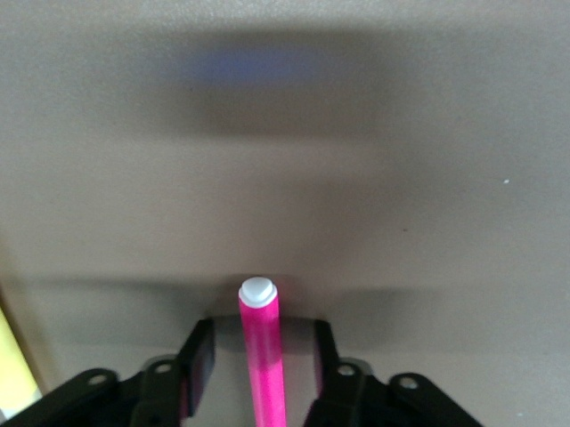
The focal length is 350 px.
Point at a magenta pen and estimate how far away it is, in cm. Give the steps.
Location: (258, 291)
Endpoints: (247, 353), (282, 351)
Apparent span = √((282 − 247)² + (353 − 351)²) = 35 px
True span ≈ 1.5 cm
Distance = focal length × true span / apparent span = 350 × 1.5 / 35 = 15.0 cm
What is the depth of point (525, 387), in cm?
16.8
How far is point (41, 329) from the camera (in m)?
0.16
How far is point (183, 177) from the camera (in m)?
0.13
